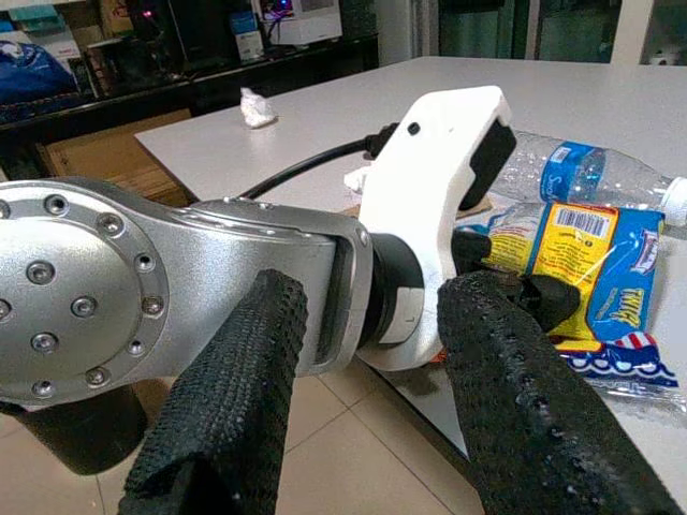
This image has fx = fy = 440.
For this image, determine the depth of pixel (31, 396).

11.1 centimetres

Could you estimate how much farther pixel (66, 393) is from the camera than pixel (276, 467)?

4.3 centimetres

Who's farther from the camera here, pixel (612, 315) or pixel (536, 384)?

pixel (612, 315)

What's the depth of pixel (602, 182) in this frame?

29.6 centimetres

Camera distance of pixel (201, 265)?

12.1 centimetres

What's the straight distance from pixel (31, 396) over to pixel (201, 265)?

5.4 centimetres

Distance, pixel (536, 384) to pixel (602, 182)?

28.7 centimetres

